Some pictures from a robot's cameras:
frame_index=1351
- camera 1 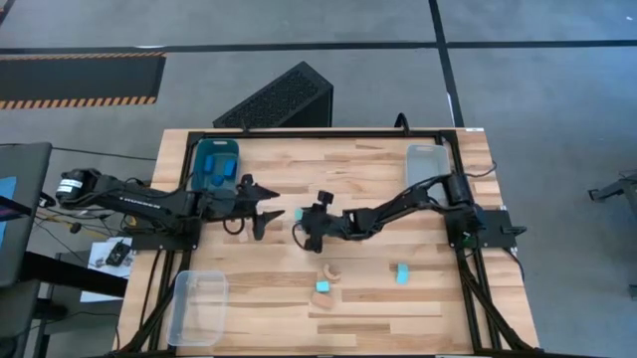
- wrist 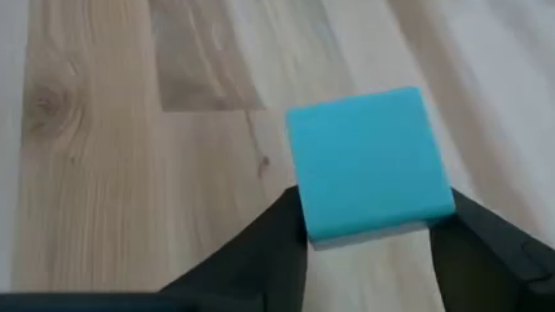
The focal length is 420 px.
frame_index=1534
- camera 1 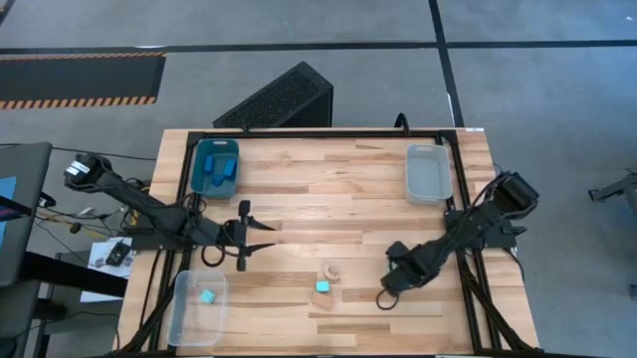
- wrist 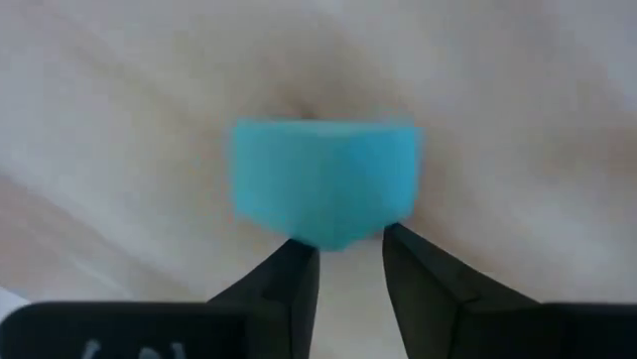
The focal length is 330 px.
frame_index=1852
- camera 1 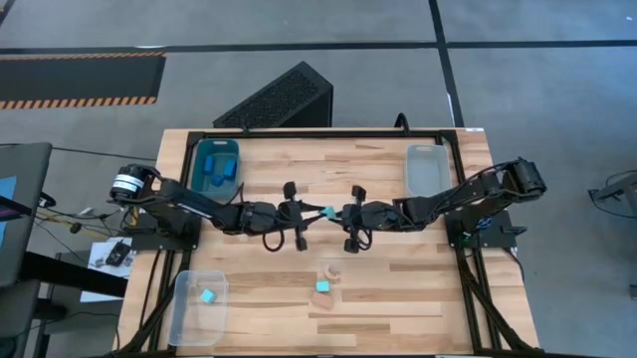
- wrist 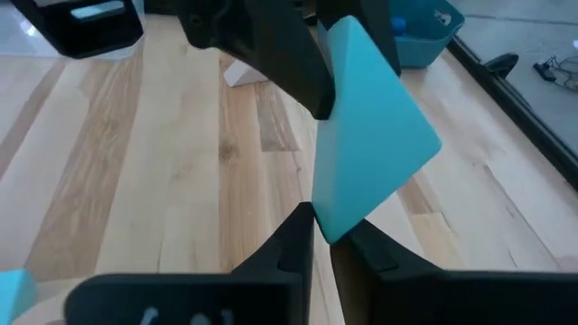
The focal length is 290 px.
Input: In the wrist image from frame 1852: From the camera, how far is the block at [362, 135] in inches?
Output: approx. 3.3 in
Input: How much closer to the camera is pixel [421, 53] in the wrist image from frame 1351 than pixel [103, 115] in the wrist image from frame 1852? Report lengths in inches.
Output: 3.3 in
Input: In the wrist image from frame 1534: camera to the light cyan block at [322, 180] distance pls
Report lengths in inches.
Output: approx. 3.4 in
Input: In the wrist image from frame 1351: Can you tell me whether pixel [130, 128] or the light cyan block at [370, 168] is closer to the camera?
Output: the light cyan block at [370, 168]
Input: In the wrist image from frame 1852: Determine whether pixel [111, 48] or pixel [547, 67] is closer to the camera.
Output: pixel [111, 48]
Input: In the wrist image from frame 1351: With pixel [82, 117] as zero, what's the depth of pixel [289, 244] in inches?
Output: approx. -2.6 in
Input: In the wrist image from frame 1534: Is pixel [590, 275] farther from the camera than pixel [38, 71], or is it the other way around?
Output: pixel [590, 275]
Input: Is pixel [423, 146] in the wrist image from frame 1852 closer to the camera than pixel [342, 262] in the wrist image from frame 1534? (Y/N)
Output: Y
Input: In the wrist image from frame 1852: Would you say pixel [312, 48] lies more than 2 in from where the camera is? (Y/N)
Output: Y
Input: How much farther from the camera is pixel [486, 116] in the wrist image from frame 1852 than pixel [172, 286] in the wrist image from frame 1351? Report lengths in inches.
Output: 13.5 in
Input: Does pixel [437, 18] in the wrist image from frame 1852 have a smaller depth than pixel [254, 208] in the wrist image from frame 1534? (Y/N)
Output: N
